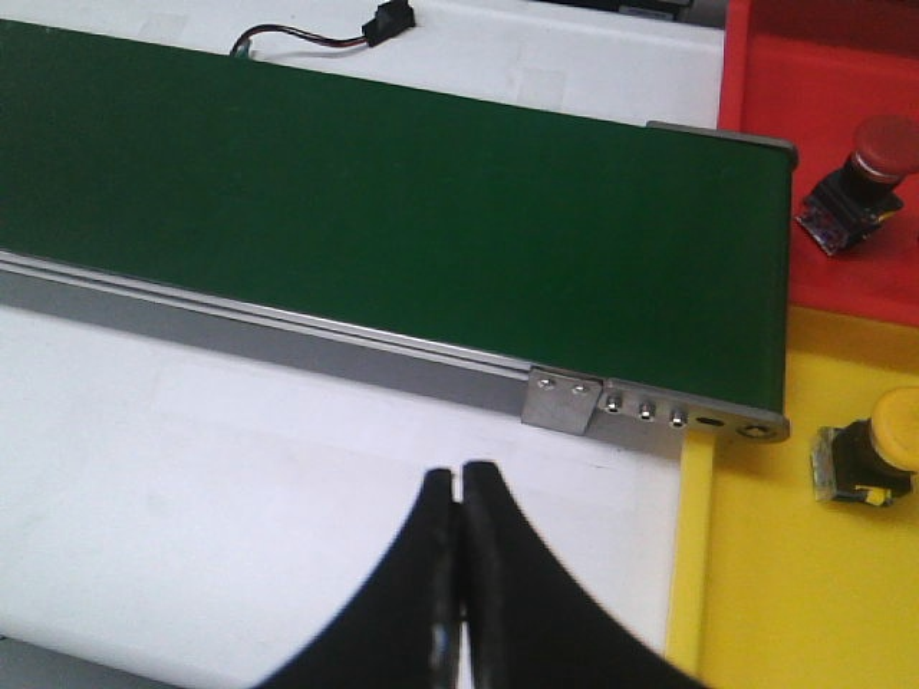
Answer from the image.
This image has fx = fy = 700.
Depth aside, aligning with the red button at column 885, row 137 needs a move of 8.6 inches right and 1.4 inches up.
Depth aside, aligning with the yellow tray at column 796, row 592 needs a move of 6.1 inches right and 6.3 inches down.
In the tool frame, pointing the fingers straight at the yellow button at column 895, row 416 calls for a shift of 7.1 inches right and 2.6 inches down.
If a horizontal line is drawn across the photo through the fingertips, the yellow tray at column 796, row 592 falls below it.
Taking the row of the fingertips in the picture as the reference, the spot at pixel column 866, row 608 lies below it.
